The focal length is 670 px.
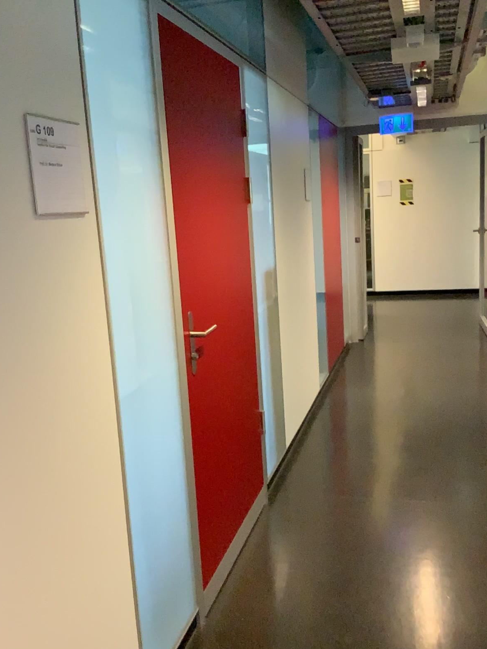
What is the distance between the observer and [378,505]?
3250 mm

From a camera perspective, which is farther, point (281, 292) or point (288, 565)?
point (281, 292)

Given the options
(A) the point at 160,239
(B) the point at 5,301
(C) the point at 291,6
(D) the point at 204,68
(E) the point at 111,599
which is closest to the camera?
(B) the point at 5,301

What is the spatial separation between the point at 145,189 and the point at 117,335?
0.44m

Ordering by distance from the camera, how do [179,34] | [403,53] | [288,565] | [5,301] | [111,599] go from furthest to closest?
[403,53] > [288,565] > [179,34] > [111,599] > [5,301]

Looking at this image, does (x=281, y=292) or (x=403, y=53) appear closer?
(x=403, y=53)

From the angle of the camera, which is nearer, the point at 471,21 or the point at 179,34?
the point at 179,34

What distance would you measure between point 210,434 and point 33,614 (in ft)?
3.98

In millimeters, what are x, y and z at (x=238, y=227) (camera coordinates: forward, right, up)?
(2993, -22, 440)

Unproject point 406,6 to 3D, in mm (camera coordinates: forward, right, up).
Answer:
(2613, 646, 1264)

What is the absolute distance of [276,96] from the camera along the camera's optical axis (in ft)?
11.9

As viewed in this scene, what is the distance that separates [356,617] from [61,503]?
1.37 meters

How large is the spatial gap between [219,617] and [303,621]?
304mm

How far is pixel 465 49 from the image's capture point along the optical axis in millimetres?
3573

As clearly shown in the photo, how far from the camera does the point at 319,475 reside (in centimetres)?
368

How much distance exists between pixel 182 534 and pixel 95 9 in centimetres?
163

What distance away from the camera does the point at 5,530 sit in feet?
4.34

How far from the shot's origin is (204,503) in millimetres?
2475

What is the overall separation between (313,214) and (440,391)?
1.63 meters

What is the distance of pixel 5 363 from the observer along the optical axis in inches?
52.3

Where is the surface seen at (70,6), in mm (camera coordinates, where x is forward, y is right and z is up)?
(1573, -408, 752)

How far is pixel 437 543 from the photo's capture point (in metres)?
2.88

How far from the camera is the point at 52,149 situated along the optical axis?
1494 mm
